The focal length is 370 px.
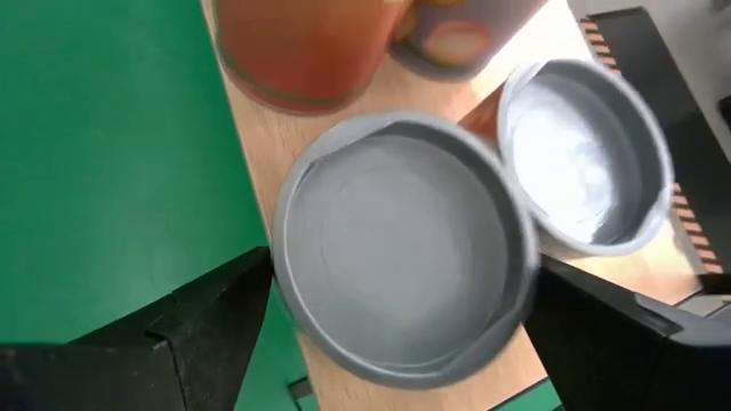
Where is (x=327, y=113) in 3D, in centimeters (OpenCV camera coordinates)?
(-1.5, -3.7, 15.5)

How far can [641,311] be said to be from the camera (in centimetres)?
6.8

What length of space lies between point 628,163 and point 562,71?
41 millimetres

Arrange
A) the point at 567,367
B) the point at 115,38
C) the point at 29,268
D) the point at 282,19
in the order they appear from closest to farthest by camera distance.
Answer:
1. the point at 567,367
2. the point at 282,19
3. the point at 29,268
4. the point at 115,38

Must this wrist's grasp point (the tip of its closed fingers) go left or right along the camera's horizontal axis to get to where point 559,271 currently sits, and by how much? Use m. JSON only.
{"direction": "right", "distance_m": 0.035}

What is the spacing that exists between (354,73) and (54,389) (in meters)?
0.118

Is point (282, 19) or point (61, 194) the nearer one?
point (282, 19)

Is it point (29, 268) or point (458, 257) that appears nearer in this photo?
point (458, 257)

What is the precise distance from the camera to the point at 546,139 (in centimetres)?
12.3

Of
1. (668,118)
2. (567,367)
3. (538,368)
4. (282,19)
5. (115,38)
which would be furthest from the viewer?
(668,118)

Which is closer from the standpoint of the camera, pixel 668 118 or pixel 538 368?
pixel 538 368

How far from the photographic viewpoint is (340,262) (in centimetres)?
9.6

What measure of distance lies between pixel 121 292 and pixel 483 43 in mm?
263

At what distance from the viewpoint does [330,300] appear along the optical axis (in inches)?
3.68

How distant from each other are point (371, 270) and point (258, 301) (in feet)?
0.098

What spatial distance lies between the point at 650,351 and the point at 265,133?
0.435 feet

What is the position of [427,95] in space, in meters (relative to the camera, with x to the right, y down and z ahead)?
(0.030, -0.051, 0.174)

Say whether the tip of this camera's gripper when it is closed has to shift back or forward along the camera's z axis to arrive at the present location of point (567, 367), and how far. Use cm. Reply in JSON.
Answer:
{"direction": "back", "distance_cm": 2.7}

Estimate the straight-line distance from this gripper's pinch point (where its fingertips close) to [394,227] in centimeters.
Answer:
1.6

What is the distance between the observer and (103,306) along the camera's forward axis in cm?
24.2

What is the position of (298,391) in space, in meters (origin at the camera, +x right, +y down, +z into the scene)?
(-0.045, 0.131, 0.260)

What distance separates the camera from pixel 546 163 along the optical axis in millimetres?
120

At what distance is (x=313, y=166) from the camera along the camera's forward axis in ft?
0.311

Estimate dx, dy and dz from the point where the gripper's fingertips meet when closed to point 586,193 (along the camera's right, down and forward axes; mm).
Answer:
(63, -22, 12)

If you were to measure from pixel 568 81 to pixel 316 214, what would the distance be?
0.324 feet

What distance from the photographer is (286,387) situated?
25.9 cm

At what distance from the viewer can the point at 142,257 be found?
256 millimetres
